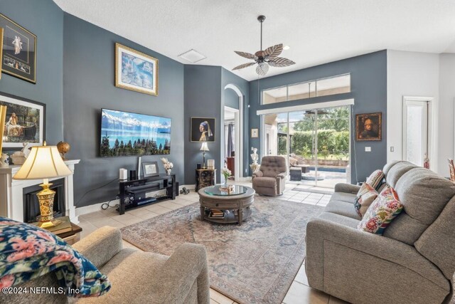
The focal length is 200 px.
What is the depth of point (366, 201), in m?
2.064
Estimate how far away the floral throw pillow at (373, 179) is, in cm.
259.6
